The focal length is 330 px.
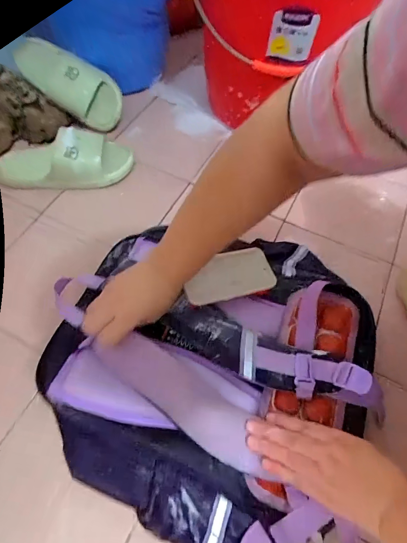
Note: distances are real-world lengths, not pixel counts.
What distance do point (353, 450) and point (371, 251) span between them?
377 millimetres

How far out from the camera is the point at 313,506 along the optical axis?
1.171 ft

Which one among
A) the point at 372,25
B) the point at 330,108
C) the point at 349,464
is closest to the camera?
the point at 372,25

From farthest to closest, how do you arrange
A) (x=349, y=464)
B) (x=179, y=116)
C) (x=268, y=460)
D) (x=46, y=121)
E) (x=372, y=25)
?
(x=179, y=116) > (x=46, y=121) > (x=268, y=460) > (x=349, y=464) > (x=372, y=25)

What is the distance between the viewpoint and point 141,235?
1.759 ft

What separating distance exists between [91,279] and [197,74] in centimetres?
56.9

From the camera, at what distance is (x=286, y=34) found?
509 mm

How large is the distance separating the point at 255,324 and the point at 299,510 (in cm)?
21.2

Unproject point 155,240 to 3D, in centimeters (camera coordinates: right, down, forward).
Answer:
(-7.7, -4.8, 52.7)

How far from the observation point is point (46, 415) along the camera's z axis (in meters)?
0.440

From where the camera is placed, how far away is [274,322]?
0.465m

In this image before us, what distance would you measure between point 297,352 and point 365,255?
27.3cm

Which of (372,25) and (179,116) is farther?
(179,116)

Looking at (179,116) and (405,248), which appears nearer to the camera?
(405,248)

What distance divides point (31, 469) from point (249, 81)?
670 mm

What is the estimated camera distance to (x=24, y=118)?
648 millimetres

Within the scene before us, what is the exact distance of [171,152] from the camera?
28.07 inches

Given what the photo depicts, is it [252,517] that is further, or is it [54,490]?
[54,490]

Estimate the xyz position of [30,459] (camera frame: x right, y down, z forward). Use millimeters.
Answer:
(-218, 236, 419)

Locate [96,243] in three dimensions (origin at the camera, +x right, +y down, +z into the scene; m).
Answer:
(-0.190, -0.050, 0.590)

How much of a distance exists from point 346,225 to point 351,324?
21.9 cm

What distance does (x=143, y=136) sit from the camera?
0.697 meters

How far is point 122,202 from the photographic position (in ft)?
2.078
